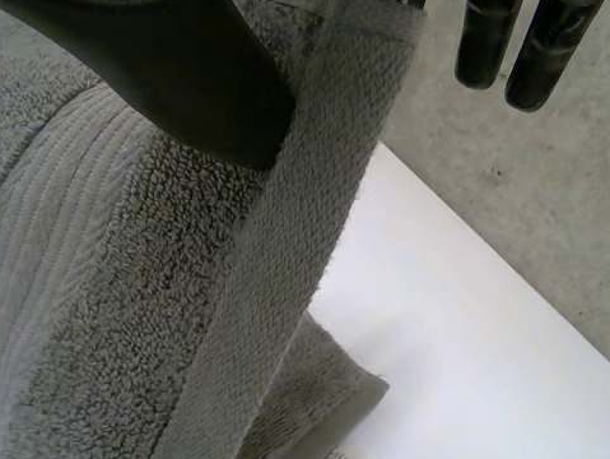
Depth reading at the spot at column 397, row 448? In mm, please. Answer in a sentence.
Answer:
The distance from the camera to the spot at column 397, row 448 is 341 millimetres.
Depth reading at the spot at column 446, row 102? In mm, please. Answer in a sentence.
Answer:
Seen from the camera, the spot at column 446, row 102 lies at a depth of 650 millimetres.
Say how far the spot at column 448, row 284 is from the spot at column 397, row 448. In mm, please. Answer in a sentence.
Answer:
The spot at column 448, row 284 and the spot at column 397, row 448 sit about 221 millimetres from each other.
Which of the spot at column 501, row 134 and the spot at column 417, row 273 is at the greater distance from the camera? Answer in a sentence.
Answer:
Of the pair the spot at column 501, row 134 and the spot at column 417, row 273, the one farther out is the spot at column 501, row 134.
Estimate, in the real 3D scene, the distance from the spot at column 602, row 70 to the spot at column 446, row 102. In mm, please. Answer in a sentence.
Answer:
The straight-line distance between the spot at column 602, row 70 and the spot at column 446, row 102 is 186 millimetres.
